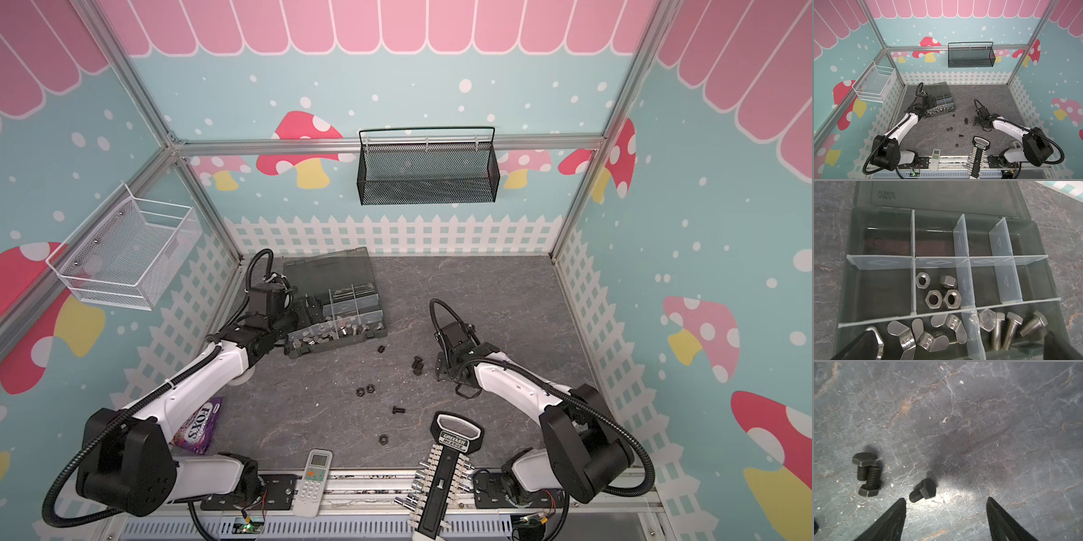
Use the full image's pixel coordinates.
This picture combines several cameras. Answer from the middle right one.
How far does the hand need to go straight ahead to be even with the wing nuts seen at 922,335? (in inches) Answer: about 3.4 in
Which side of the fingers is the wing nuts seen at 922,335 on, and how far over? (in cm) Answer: left by 4.4 cm
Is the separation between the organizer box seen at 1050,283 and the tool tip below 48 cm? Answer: yes
